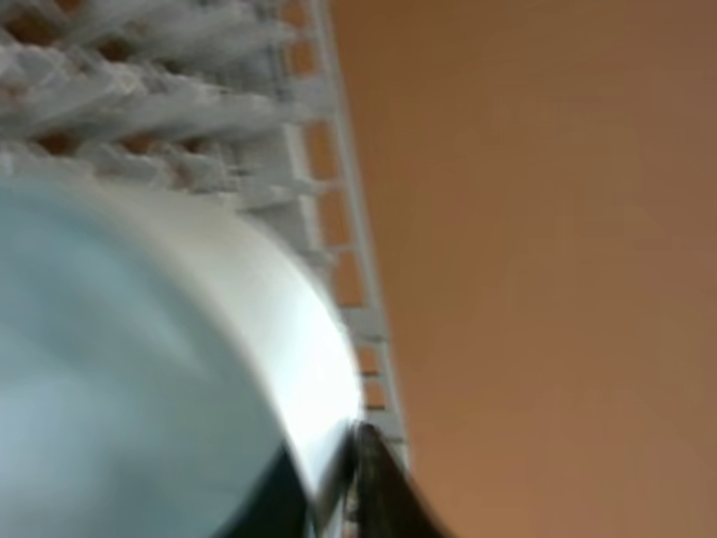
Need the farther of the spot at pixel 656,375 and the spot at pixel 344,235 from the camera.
The spot at pixel 656,375.
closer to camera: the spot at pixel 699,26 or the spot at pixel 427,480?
The spot at pixel 699,26.
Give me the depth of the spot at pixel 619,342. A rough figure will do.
48 cm.
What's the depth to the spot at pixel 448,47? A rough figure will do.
47 cm.
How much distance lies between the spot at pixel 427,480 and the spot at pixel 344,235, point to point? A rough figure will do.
33 cm.
